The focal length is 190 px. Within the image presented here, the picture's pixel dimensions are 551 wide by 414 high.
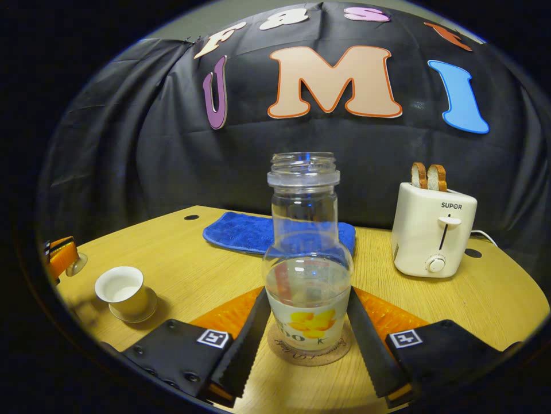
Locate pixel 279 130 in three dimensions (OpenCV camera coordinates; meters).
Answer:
(0.003, -0.255, 0.493)

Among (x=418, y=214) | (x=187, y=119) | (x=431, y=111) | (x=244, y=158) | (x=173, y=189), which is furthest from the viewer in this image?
(x=173, y=189)

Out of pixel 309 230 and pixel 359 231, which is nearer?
pixel 309 230

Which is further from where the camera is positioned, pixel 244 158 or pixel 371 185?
pixel 244 158

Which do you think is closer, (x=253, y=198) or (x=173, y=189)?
(x=253, y=198)

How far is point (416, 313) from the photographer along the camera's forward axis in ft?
0.47

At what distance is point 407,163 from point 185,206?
3.122 feet

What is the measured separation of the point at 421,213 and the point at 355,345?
221mm

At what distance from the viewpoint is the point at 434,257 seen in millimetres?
184

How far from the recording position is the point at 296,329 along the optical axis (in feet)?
0.33

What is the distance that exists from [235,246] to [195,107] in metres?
0.71

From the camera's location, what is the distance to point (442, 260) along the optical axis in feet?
0.57

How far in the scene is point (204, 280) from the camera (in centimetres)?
27.0

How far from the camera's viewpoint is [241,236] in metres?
0.40

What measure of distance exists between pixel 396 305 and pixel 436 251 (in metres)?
0.11

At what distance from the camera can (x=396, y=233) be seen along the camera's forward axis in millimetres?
304

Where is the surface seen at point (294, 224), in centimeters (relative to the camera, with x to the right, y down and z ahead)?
(1.0, 1.1, 9.7)

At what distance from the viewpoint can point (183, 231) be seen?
19.98 inches

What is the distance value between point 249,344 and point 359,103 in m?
0.53

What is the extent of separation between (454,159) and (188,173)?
98.5 cm

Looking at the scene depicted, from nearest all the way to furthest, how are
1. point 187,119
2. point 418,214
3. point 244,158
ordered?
point 418,214 → point 244,158 → point 187,119

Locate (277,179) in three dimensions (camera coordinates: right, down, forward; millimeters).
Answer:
(1, -16, 95)

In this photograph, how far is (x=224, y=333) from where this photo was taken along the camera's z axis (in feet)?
0.23
